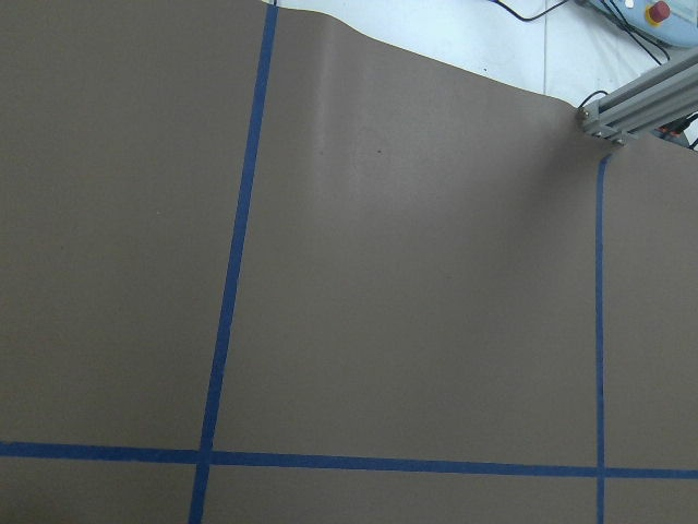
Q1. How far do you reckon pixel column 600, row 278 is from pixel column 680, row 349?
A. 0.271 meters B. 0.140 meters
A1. B.

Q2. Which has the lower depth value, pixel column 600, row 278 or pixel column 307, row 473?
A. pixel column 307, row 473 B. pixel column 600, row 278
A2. A.

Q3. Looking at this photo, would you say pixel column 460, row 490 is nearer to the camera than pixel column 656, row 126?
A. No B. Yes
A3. B.

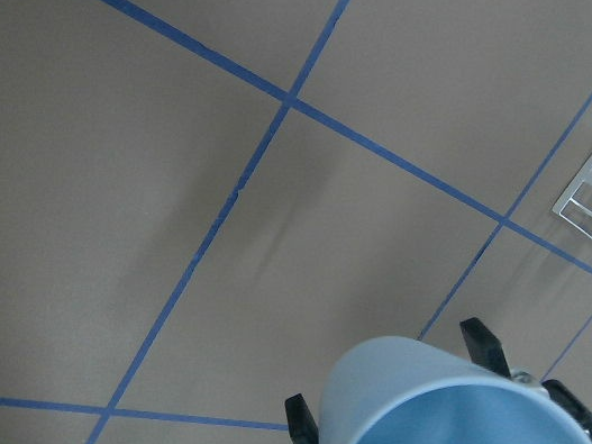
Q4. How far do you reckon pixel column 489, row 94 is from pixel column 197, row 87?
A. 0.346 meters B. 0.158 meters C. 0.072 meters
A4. A.

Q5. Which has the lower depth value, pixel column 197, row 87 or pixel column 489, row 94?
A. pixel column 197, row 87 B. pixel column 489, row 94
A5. A.

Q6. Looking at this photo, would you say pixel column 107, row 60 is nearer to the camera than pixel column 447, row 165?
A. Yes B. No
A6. A.

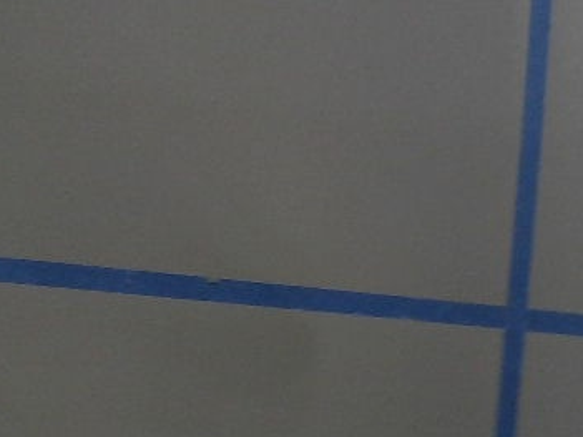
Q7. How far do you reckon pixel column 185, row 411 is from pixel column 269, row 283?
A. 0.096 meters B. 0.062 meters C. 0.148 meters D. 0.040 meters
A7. B.

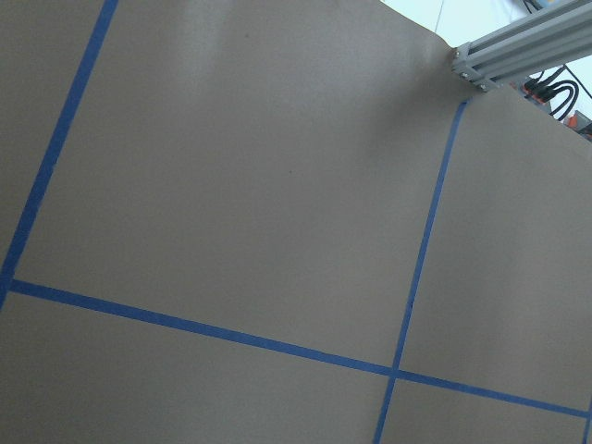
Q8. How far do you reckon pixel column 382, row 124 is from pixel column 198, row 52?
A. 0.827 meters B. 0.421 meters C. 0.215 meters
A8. C.

